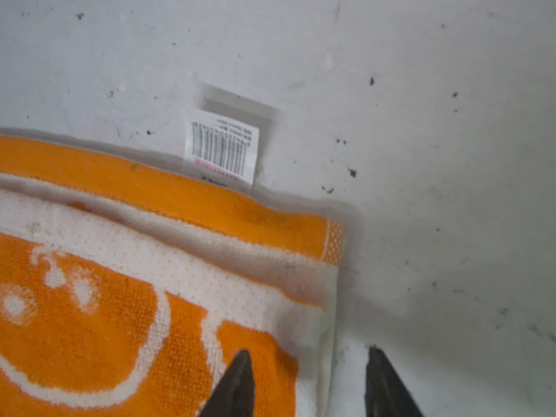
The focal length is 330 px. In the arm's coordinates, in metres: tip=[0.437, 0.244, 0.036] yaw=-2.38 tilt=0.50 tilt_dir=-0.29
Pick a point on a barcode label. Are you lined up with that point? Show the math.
Barcode label: at (222, 147)
Going straight down, the gripper lands at: (318, 337)
Gap right in the image ≈ -0.038 m
Gap up in the image ≈ 0.061 m
Image right, in the arm's axes = (cos(yaw), sin(yaw)) = (cos(-2.38), sin(-2.38)) = (-0.724, -0.690)
Image up, in the arm's axes = (-sin(yaw), cos(yaw)) = (0.690, -0.724)
Move = gap right × image right + gap up × image up = -0.038 × (-0.724, -0.690) + 0.061 × (0.690, -0.724) = (0.070, -0.018) m
New position = tip + move = (0.437, 0.244) + (0.070, -0.018) = (0.507, 0.226) m
Distance to move = √(0.070² + (-0.018)²) = 0.072 m
Lined up (within 0.02 m)? 0.072 ≥ 0.02, so no
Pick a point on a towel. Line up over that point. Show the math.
Towel: at (54, 327)
Going straight down, the gripper lands at: (318, 337)
Gap right in the image ≈ -0.114 m
Gap up in the image ≈ -0.009 m, ignoring height (the point only appears above the landing spot because of the viewpoint)
Image right, in the arm's axes = (cos(yaw), sin(yaw)) = (cos(-2.38), sin(-2.38)) = (-0.724, -0.690)
Image up, in the arm's axes = (-sin(yaw), cos(yaw)) = (0.690, -0.724)
Move = gap right × image right + gap up × image up = -0.114 × (-0.724, -0.690) + (-0.009) × (0.690, -0.724) = (0.076, 0.085) m
New position = tip + move = (0.437, 0.244) + (0.076, 0.085) = (0.513, 0.329) m
Distance to move = √(0.076² + 0.085²) = 0.114 m
Lined up to begin with (within 0.02 m)? 0.114 ≥ 0.02, so no
